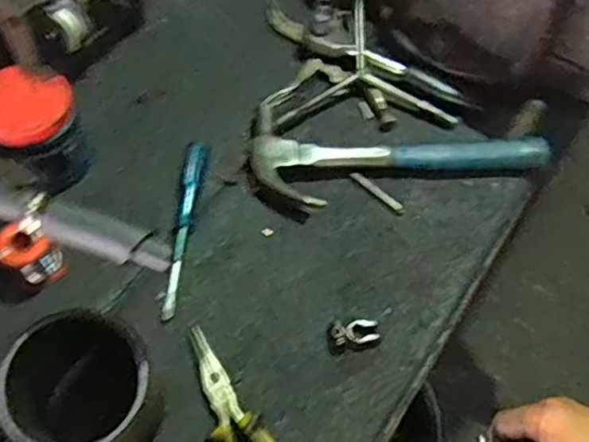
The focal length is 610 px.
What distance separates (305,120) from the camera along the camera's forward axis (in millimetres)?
712

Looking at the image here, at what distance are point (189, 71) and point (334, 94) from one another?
178 millimetres

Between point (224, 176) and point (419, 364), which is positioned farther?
point (224, 176)

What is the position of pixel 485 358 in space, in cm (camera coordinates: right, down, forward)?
(41.9, 30.4, 134.3)

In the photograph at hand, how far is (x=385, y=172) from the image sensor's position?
0.681 meters

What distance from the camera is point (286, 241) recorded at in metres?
0.655

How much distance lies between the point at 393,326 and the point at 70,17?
46.5cm

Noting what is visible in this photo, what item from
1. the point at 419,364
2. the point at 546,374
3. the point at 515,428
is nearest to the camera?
the point at 515,428

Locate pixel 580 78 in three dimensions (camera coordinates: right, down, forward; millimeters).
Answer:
(328, -164, 701)

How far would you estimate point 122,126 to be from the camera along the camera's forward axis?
0.711 meters

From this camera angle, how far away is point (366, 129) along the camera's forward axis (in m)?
0.712

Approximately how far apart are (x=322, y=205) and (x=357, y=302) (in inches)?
4.52

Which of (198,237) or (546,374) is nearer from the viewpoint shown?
(198,237)

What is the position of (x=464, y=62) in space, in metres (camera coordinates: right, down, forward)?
(0.209, -0.196, 0.753)

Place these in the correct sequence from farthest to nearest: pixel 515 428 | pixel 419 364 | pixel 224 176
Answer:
1. pixel 224 176
2. pixel 419 364
3. pixel 515 428

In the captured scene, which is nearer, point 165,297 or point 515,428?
point 515,428

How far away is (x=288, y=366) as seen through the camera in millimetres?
596

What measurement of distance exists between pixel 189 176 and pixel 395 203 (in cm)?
22.4

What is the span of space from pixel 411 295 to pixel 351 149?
172mm

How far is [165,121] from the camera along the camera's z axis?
720 mm

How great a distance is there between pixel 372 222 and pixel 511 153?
0.544 ft

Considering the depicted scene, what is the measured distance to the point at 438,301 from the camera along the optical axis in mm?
626

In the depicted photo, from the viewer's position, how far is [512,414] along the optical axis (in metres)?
0.492
